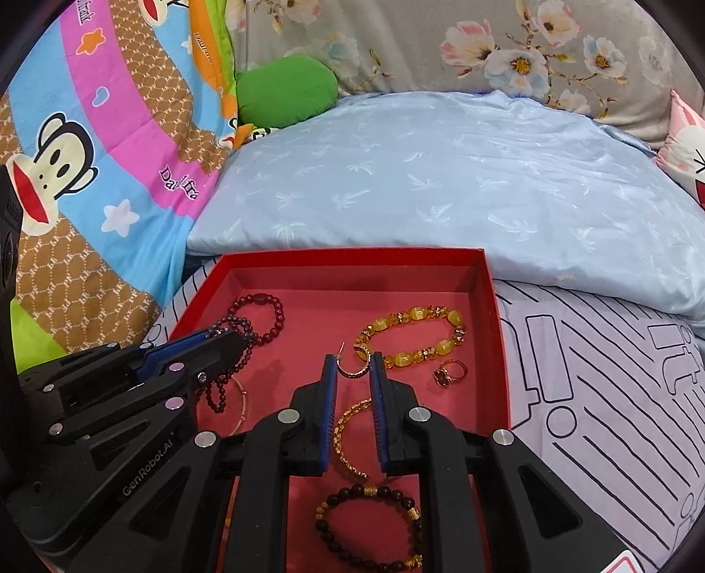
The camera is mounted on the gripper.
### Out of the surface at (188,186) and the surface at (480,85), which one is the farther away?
the surface at (480,85)

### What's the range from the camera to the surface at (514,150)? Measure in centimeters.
34.7cm

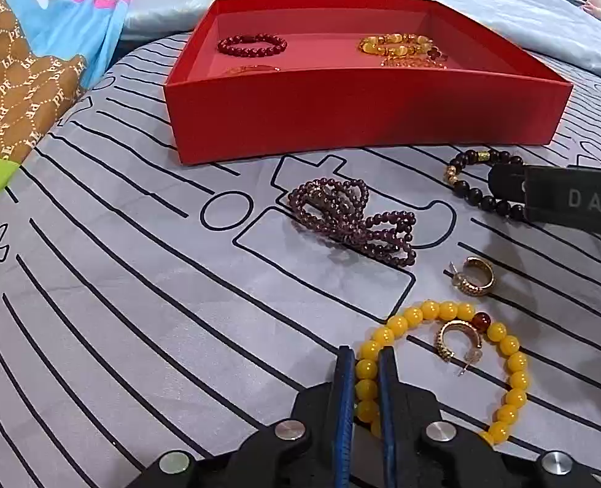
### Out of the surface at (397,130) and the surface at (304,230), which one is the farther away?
the surface at (397,130)

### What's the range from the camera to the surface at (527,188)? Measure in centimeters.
11.2cm

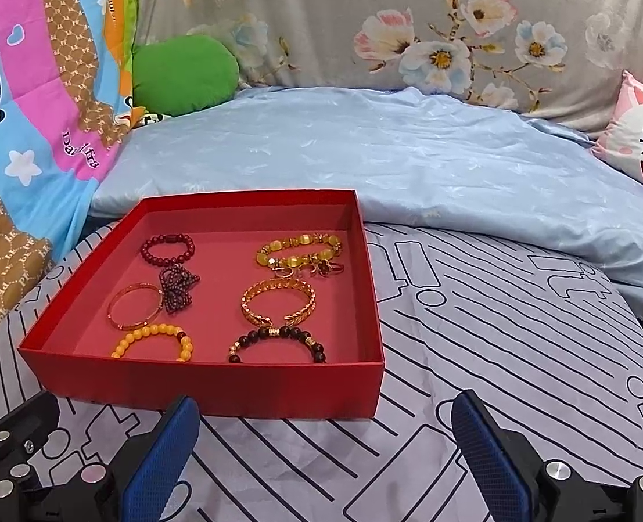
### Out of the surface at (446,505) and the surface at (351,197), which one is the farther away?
the surface at (351,197)

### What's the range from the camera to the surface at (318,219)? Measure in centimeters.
38.6cm

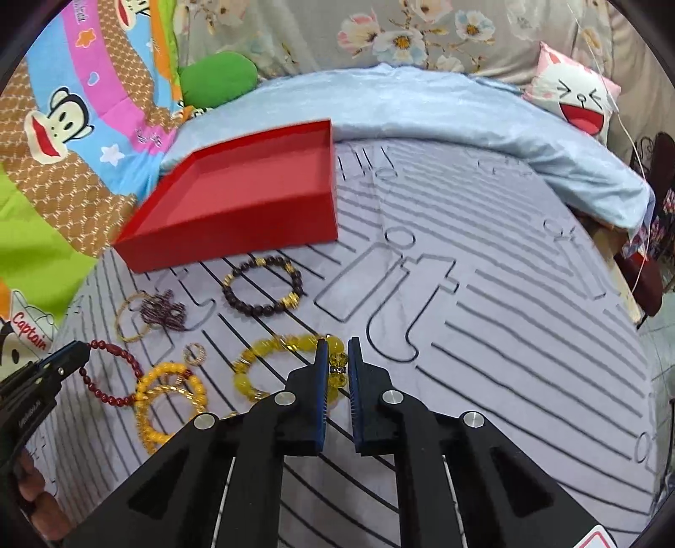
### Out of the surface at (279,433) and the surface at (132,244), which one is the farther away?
the surface at (132,244)

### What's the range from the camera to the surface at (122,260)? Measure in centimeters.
25.8cm

